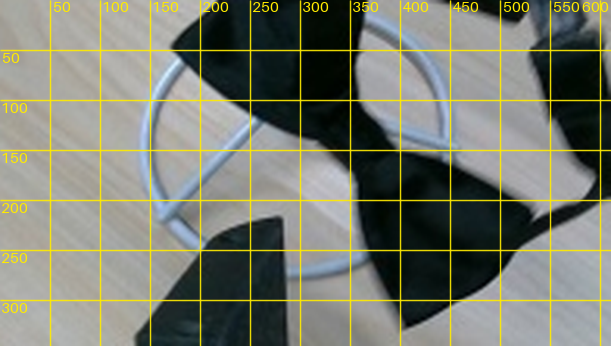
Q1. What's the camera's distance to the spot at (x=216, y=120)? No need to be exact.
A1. Approx. 315 mm

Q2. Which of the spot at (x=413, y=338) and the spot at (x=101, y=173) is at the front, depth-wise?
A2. The spot at (x=413, y=338)

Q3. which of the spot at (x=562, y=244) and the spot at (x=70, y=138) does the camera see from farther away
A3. The spot at (x=70, y=138)

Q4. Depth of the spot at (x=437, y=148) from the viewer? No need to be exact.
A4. Approx. 292 mm

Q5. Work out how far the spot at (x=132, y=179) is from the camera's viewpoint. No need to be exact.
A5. Approx. 305 mm

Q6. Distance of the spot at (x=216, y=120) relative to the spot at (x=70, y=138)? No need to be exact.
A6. Approx. 65 mm

